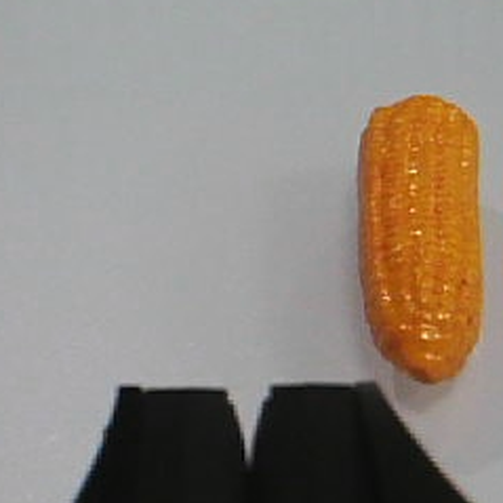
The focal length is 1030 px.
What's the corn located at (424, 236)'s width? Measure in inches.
1.6 in
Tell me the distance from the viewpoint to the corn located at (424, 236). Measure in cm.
33.9 cm
